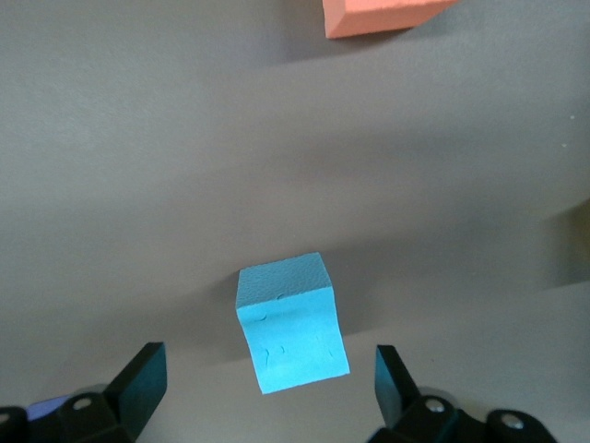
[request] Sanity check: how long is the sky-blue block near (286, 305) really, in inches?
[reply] 3.2 inches
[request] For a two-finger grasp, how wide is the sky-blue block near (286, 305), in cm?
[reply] 5.6 centimeters
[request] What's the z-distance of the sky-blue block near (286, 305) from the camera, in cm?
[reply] 20.9 centimeters
